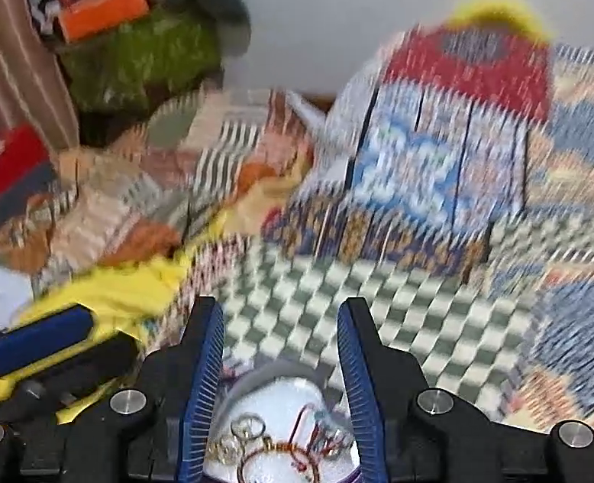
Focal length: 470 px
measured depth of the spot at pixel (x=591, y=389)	26 cm
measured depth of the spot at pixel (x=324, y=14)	142 cm
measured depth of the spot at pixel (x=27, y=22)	137 cm
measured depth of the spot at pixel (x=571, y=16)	105 cm
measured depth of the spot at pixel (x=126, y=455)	7 cm
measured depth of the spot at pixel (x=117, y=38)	129 cm
